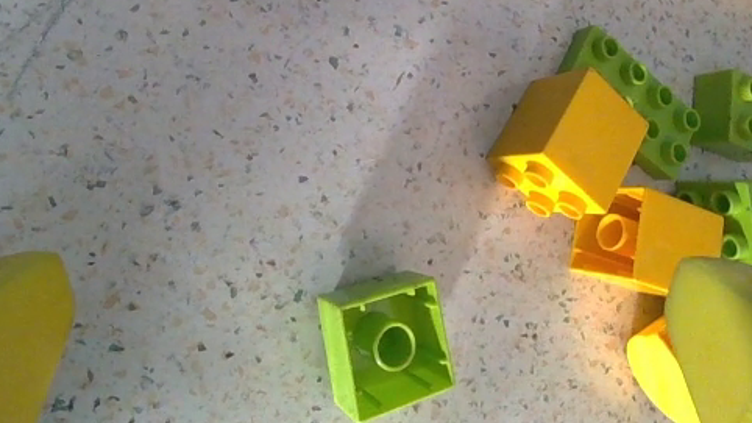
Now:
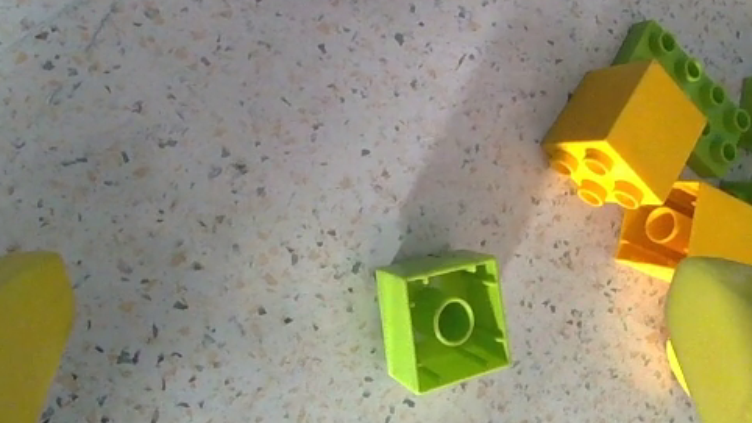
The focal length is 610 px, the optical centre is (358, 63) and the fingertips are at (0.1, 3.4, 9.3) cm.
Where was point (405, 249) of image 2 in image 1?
[348, 274]
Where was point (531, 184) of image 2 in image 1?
[478, 199]
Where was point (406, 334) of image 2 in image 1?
[345, 363]
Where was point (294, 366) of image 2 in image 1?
[237, 400]
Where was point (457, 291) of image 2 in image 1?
[397, 315]
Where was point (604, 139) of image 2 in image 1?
[542, 152]
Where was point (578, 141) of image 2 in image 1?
[519, 154]
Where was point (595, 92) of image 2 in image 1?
[537, 103]
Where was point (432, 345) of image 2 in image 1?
[373, 372]
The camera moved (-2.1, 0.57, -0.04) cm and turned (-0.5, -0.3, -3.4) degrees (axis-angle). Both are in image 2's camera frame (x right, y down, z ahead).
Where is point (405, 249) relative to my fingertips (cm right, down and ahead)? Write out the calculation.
Match in image 1: (348, 274)
Lens distortion: small
Without the rotation = (348, 274) rotated by (0.5, 0.3, 3.4) degrees = (339, 267)
Shift in x = 339 − 405 = -66 px
Pixels from centre = 339 − 358 = -19 px
Depth = (focal length × move right − pixels from centre × move ahead) / shift = (610 × (-2.1) − (-19) × (-0.04)) / (-66) = (-1281 − 0.76) / (-66) = -1281.76 / (-66) = 19.4 cm
Right of the camera = (x − centre x) × depth / focal length = (405 − 358) × 19.4 / 610 = 1.5 cm
Down from the camera = (y − centre y) × depth / focal length = (249 − 63) × 19.4 / 610 = 5.9 cm
Offset = (right, down, depth) − fingertips = (1.5, 5.9, 19.4) − (0.1, 3.4, 9.3) = (1.4, 2.5, 10.1) cm
If I closed now, would that point be between the fingertips? no
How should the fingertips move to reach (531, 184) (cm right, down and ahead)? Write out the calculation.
Match in image 1: (478, 199)
Lens distortion: small
Without the rotation = (478, 199) rotated by (0.5, 0.3, 3.4) degrees = (473, 201)
Shift in x = 473 − 531 = -58 px
Pixels from centre = 473 − 358 = 115 px
Depth = (focal length × move right − pixels from centre × move ahead) / shift = (610 × (-2.1) − 115 × (-0.04)) / (-58) = (-1281 − (-4.6)) / (-58) = -1276.4 / (-58) = 22.0 cm
Right of the camera = (x − centre x) × depth / focal length = (531 − 358) × 22.0 / 610 = 6.2 cm
Down from the camera = (y − centre y) × depth / focal length = (184 − 63) × 22.0 / 610 = 4.4 cm
Offset = (right, down, depth) − fingertips = (6.2, 4.4, 22.0) − (0.1, 3.4, 9.3) = (6.1, 1.0, 12.7) cm
If I closed now, would that point be between the fingertips? no
